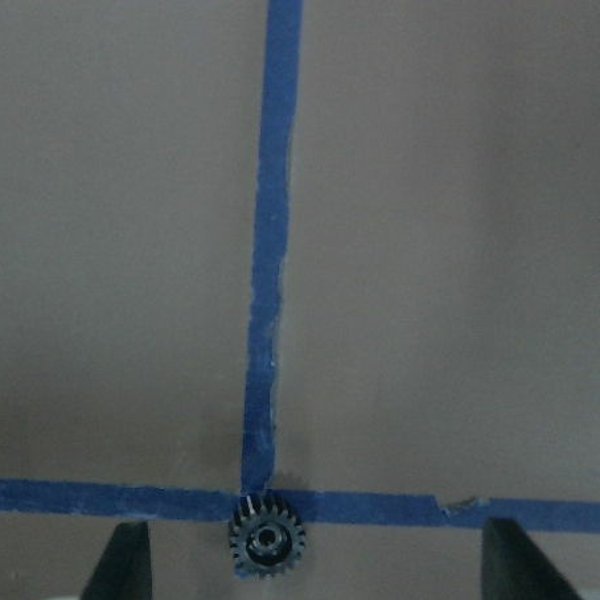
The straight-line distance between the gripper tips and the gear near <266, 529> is 2.6 centimeters.
